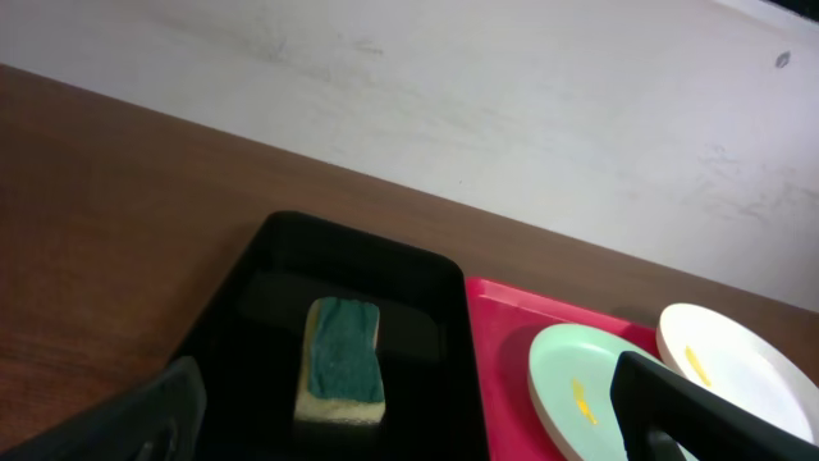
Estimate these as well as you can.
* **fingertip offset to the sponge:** left 4.3 cm, then down 12.8 cm, then forward 11.4 cm
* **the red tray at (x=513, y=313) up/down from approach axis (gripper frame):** down 19.7 cm
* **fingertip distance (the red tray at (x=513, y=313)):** 36.2 cm
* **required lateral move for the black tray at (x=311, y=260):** left
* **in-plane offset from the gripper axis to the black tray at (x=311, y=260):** left 9.3 cm, then down 12.3 cm
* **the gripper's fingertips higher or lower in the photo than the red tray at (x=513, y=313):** lower
